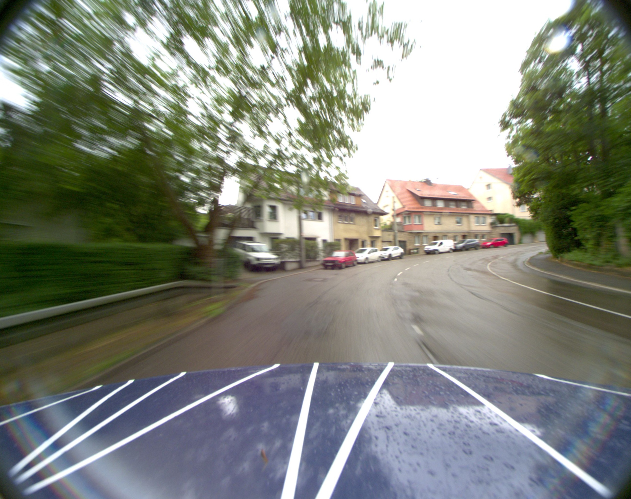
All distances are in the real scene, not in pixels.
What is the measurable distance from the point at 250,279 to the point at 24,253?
8.64 m

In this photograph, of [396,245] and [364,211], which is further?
[396,245]

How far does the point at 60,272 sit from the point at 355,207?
24692 mm

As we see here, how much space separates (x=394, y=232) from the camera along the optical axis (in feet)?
103

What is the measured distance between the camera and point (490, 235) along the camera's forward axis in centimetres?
3759

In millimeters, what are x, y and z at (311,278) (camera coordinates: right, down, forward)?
(-328, 1527, 12983)

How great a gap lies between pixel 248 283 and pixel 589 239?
1623cm

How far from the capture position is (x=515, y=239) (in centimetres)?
3697

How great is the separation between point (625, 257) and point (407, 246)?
2413 cm

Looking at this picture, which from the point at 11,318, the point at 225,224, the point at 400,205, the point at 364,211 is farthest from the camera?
the point at 400,205

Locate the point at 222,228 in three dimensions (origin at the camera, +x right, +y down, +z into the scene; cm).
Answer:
(-794, -201, 1870)

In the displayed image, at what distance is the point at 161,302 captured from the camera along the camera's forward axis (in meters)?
4.54

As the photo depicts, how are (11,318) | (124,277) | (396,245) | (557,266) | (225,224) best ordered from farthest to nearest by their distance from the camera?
(396,245) → (225,224) → (557,266) → (124,277) → (11,318)

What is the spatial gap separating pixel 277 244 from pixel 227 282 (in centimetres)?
733

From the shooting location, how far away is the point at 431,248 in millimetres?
30193

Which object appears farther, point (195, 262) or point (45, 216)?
point (45, 216)

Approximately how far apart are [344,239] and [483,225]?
27.3m

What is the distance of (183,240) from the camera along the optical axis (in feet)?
48.0

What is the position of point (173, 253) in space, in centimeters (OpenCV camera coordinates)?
(-571, 5, 882)

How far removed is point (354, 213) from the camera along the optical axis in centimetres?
2683

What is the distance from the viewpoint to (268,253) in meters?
16.6

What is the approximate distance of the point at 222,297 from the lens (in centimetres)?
730

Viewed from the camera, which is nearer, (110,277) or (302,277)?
(110,277)
